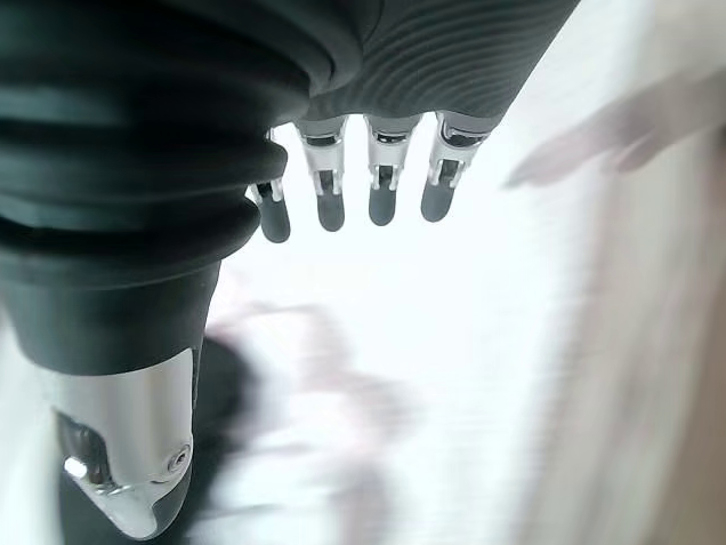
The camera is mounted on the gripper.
### Let me know the depth of the spot at [118, 510].
a) 2 inches b) 3 inches
b

### Let me know the depth of the spot at [530, 109].
a) 3 inches b) 11 inches c) 5 inches
b

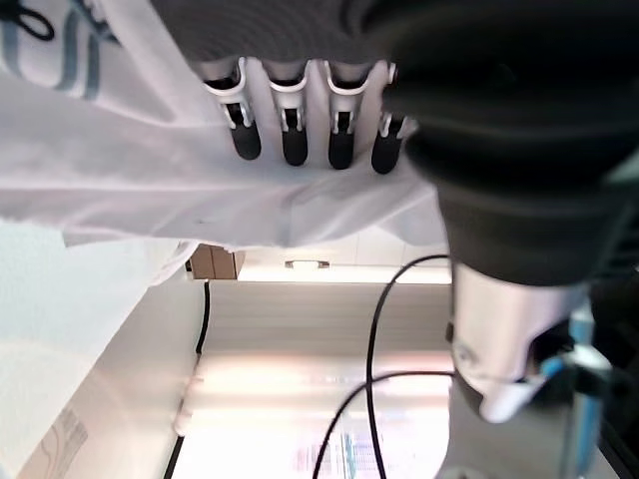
### Let me know the depth of the spot at [278, 94].
a) 9 inches b) 5 inches
b

### Let me know the depth of the spot at [383, 76].
a) 3 inches b) 9 inches c) 5 inches d) 17 inches
c

